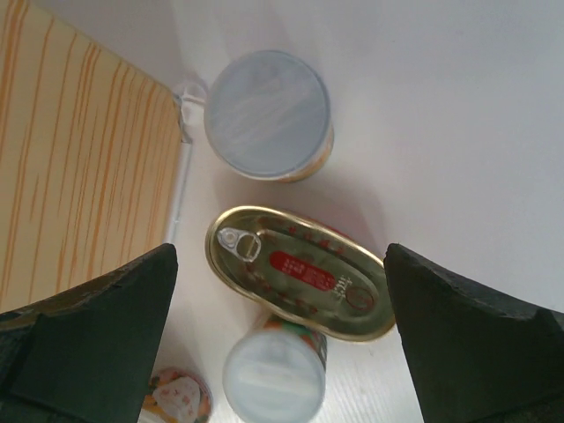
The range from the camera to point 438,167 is 26.5 cm.
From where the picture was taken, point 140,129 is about 23.1 cm away.
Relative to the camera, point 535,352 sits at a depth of 6.2 cm.
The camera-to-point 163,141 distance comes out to 26.1 cm.
